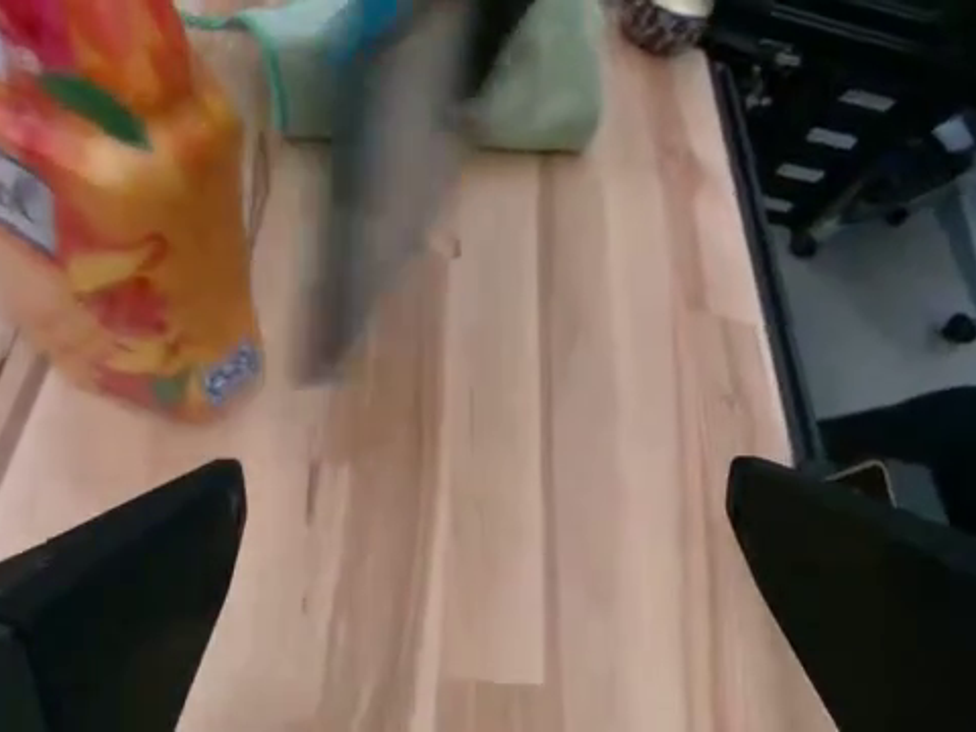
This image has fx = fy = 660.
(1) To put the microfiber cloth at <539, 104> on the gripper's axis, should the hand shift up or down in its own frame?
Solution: Up
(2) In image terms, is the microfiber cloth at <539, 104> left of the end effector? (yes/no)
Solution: No
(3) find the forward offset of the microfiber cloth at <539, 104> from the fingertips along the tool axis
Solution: 34.1 centimeters
